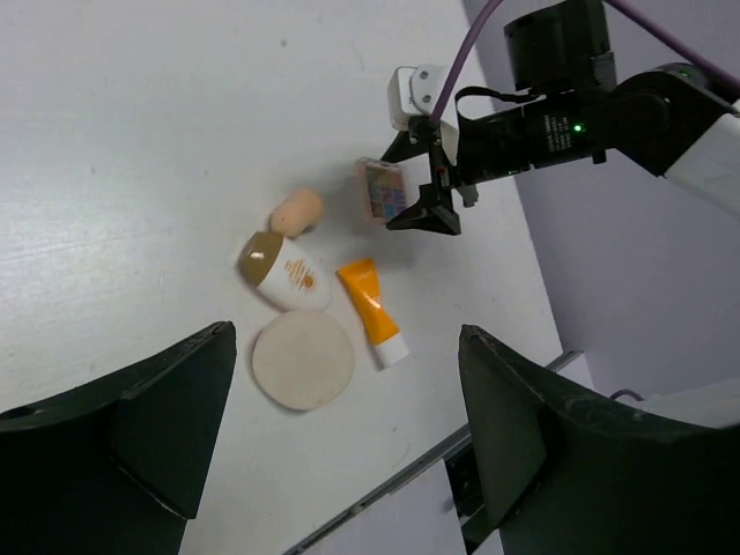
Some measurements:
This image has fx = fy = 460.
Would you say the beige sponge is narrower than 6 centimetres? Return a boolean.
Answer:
True
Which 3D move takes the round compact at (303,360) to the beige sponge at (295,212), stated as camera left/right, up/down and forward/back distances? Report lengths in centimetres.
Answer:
1.2 to the left, then 13.3 up, then 3.1 forward
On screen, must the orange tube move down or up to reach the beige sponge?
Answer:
up
